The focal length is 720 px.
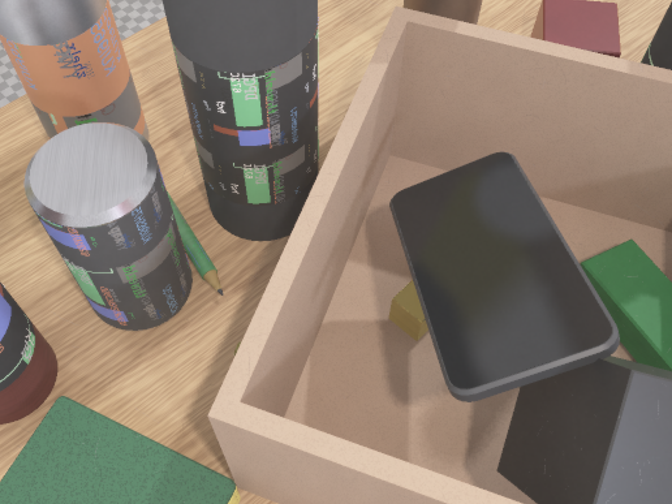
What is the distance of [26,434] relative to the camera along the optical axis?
1.316ft

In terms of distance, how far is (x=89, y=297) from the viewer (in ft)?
1.344

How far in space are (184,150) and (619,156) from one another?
28.9 cm

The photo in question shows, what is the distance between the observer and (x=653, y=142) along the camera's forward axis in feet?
1.390

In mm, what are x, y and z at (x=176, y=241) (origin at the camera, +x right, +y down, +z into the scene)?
(-90, -6, 402)

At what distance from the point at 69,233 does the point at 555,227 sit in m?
0.231

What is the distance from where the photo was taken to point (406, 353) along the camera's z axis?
430 mm

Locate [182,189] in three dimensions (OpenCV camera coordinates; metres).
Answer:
(-0.106, -0.043, 0.495)

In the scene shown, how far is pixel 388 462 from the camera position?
27.8cm

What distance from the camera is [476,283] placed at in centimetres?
33.1

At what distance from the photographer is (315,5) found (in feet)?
1.149

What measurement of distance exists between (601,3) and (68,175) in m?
0.390

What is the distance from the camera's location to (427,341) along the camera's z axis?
0.434 meters

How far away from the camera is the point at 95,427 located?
37.2 centimetres

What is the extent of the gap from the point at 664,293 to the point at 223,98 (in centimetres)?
27.5

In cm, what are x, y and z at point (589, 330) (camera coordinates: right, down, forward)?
(10.1, 3.1, 29.0)
